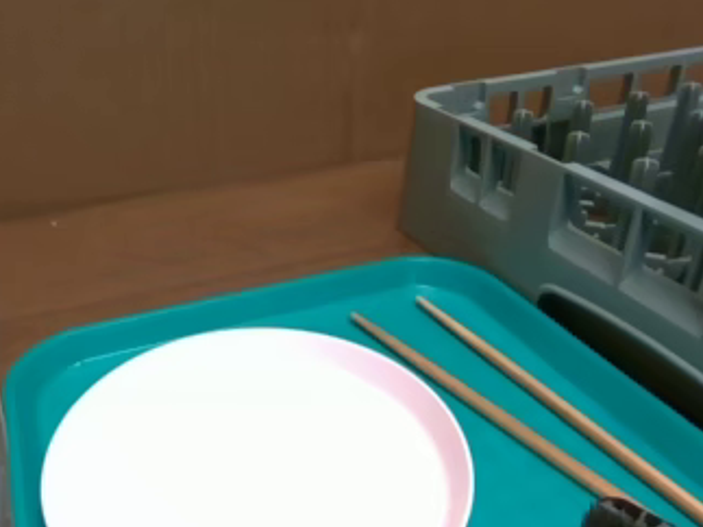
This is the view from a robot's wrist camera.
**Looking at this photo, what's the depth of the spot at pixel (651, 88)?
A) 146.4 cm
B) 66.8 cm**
B)

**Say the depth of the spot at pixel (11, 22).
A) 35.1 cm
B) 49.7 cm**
B)

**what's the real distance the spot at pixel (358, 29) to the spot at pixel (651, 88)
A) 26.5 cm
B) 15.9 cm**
A)

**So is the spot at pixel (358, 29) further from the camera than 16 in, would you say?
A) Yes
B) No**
A)

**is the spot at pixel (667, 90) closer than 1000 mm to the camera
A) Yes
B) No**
A)

